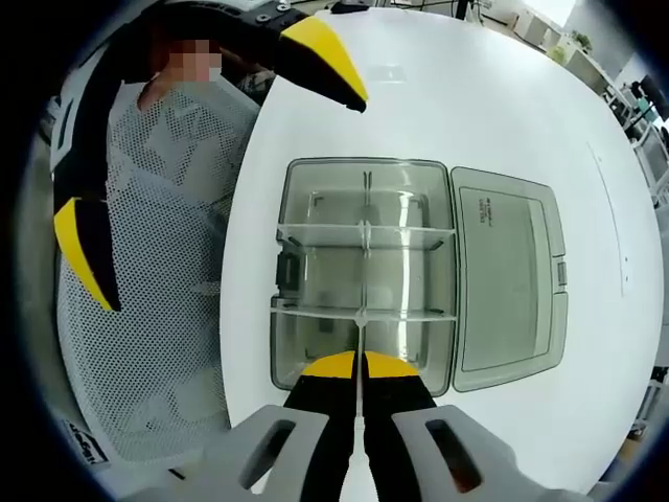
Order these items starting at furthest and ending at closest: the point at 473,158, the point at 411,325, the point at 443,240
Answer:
the point at 473,158, the point at 411,325, the point at 443,240

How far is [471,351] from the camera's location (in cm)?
13.9

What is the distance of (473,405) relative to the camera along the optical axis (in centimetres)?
14.7

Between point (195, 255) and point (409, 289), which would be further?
point (195, 255)

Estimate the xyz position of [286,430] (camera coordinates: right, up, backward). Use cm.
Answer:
(-1.9, -5.3, -4.8)

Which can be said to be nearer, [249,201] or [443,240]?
[443,240]

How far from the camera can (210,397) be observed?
6.50 inches

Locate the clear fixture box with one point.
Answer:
(364, 274)

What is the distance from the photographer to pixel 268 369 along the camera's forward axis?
16.8cm

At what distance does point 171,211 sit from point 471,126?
0.348 m

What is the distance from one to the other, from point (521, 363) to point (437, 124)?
0.818 ft

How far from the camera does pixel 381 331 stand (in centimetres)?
16.7

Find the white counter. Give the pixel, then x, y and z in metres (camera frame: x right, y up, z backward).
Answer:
(439, 94), at (0.113, 0.205, -0.212)

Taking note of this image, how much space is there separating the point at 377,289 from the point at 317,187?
0.099 m

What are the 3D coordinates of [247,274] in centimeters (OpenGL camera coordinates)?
(-9.5, -1.8, -18.5)

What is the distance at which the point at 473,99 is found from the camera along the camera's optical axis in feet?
0.683

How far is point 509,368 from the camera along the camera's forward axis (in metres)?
0.122

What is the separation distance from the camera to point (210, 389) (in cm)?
16.9

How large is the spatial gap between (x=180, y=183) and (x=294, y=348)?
205 millimetres
